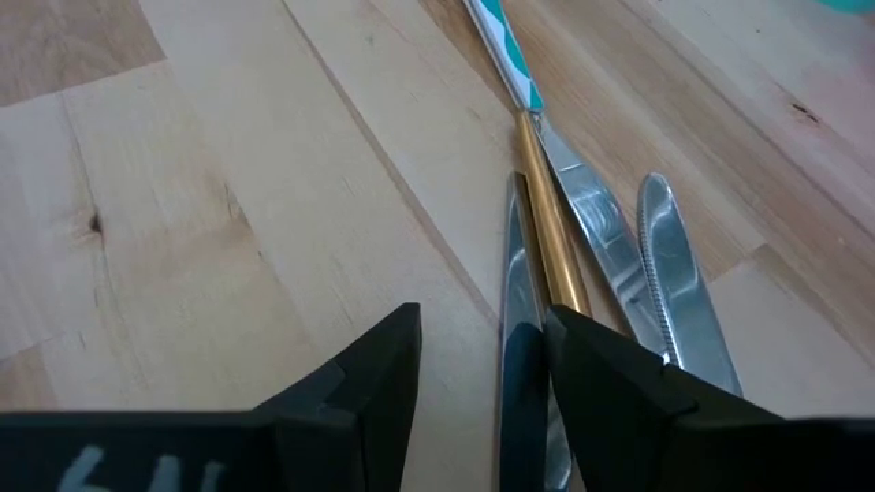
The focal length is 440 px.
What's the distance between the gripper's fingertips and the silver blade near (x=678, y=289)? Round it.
It's 6 cm.

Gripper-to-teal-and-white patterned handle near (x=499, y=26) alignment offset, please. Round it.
Needs 1 cm to the right and 7 cm up to point at the teal-and-white patterned handle near (x=499, y=26).

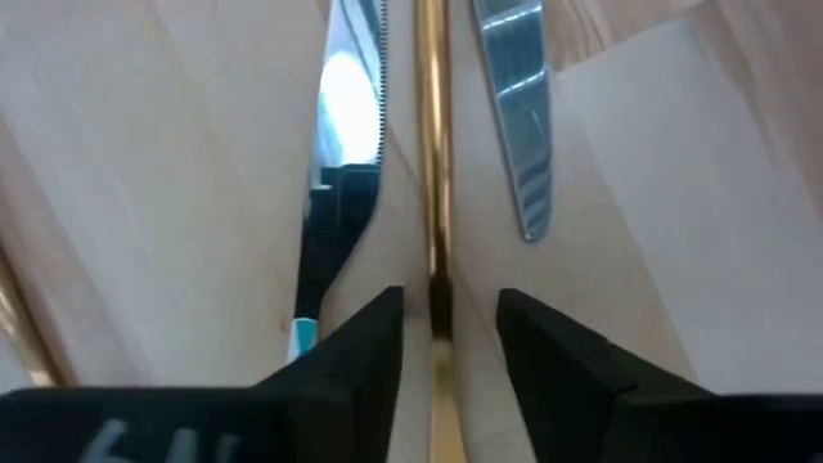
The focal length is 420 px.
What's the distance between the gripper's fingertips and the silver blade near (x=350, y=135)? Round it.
It's 5 cm.

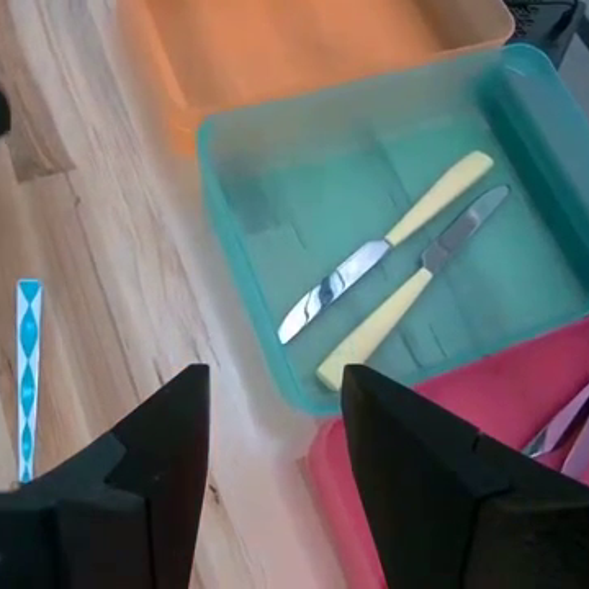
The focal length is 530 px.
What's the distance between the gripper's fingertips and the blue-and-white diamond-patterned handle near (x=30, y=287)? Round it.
It's 27 cm.

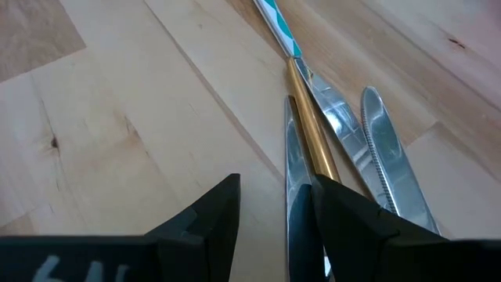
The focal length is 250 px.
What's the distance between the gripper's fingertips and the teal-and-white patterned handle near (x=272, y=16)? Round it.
It's 10 cm.

